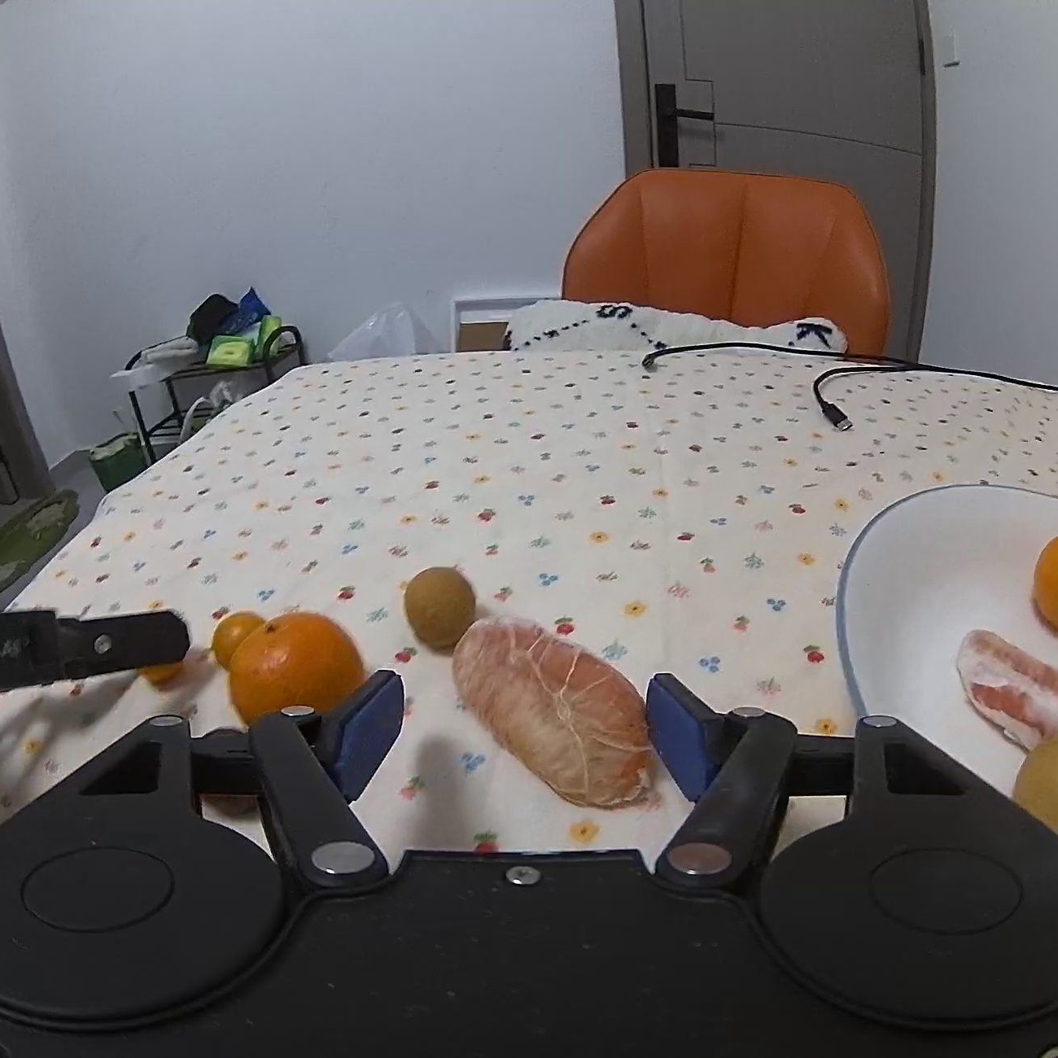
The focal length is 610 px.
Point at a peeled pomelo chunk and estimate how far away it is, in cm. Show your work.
Position in the image: (553, 710)
Opposite edges: (516, 759), (601, 659)
Apparent span = √((601 - 516)² + (759 - 659)²) = 131 px
Real span ≈ 3.7 cm
Distance = focal length × real span / apparent span = 610 × 3.7 / 131 = 17.2 cm
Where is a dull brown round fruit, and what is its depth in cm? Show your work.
Position in the image: (438, 605)
Opposite edges: (412, 630), (468, 581)
Apparent span = √((468 - 412)² + (630 - 581)²) = 74 px
Real span ≈ 2.5 cm
Distance = focal length × real span / apparent span = 610 × 2.5 / 74 = 20.6 cm
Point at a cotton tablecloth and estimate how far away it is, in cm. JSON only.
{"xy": [588, 456], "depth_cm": 31.8}
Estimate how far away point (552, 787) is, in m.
0.155
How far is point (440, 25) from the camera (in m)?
1.168
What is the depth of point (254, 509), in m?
0.297
